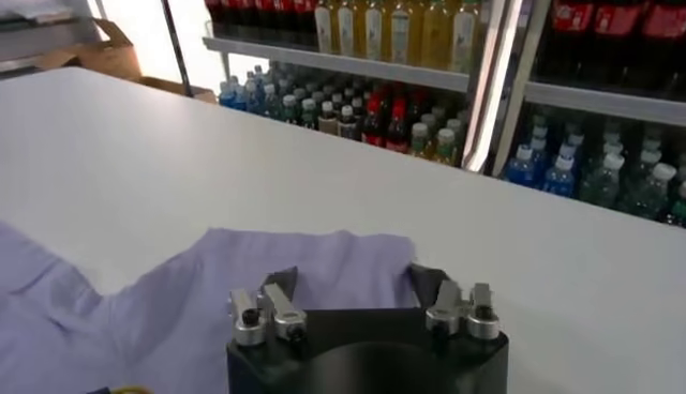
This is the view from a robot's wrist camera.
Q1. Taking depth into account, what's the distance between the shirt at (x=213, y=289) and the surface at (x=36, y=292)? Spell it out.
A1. Four inches.

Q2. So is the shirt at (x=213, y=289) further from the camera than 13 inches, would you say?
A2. No.

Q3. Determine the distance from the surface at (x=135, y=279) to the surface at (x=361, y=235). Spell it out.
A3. Six inches.

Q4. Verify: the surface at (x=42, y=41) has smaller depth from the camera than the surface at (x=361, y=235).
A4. No.

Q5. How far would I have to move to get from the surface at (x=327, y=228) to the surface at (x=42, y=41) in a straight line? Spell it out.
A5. One hundred thirty inches.

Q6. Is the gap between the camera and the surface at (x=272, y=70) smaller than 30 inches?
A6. No.

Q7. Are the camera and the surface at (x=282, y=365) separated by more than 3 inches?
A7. Yes.

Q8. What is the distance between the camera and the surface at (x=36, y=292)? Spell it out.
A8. Nine inches.

